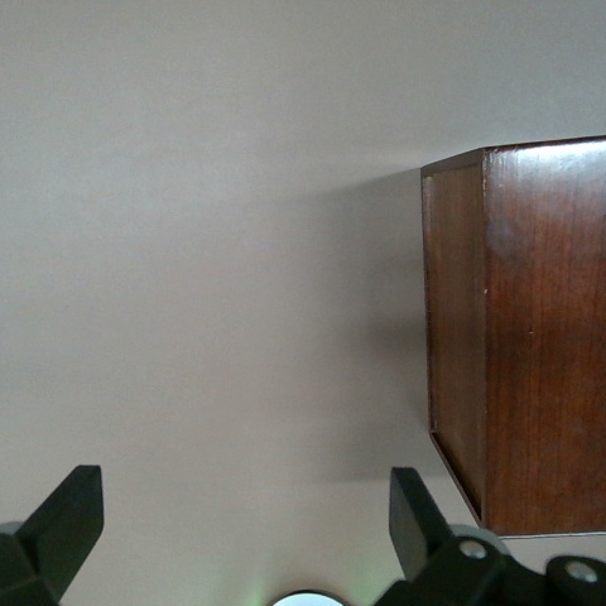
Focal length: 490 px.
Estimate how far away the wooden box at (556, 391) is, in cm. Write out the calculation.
Real size: about 33.6 cm
Endpoints: (548, 143), (562, 532)
Size in pixels = sqrt((562 - 548)^2 + (532 - 143)^2) = 389 px
Depth = focal length * real size / size in pixels = 490 * 33.6 / 389 = 42.3 cm
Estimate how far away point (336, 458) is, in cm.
66.5
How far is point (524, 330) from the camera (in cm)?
40.1
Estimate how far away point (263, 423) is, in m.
0.661
